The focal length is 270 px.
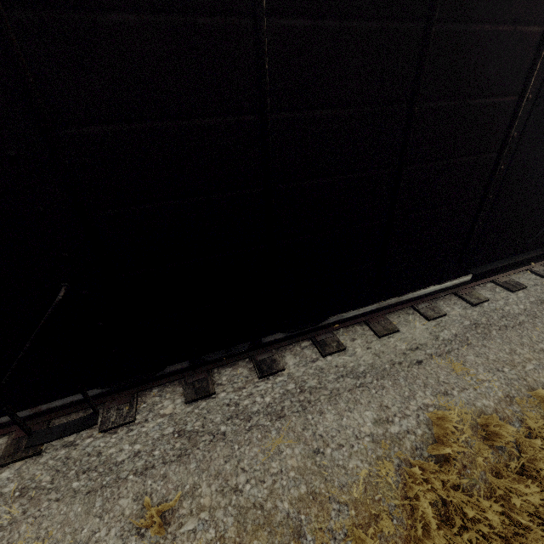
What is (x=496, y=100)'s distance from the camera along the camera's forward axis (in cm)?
258

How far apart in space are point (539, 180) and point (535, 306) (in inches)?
115

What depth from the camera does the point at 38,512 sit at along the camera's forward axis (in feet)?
9.37

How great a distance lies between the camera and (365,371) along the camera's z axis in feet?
13.3

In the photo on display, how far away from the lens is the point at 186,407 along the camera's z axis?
11.9ft

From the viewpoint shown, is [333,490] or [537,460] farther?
[537,460]

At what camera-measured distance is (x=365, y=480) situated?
120 inches

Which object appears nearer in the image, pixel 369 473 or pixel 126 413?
pixel 369 473

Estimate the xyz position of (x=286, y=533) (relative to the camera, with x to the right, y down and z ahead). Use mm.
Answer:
(150, 2629, 2736)

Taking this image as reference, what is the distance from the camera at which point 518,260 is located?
3939mm

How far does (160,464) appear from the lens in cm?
318

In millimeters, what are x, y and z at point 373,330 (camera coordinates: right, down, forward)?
(1707, 978, 4570)

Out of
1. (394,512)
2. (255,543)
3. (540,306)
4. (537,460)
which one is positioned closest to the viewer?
(255,543)

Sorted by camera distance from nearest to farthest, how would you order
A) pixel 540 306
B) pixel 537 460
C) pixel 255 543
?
pixel 255 543 → pixel 537 460 → pixel 540 306

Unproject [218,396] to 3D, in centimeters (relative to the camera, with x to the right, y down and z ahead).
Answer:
(-74, 171, 373)

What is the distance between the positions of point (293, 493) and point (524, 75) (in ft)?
15.6

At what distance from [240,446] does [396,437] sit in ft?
6.30

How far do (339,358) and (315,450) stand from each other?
1.33 metres

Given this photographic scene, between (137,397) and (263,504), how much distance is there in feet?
6.88

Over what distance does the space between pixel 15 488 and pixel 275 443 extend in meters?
2.86

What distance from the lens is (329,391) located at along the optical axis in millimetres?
3830

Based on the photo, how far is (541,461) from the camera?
3.20 metres

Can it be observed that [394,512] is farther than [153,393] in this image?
No
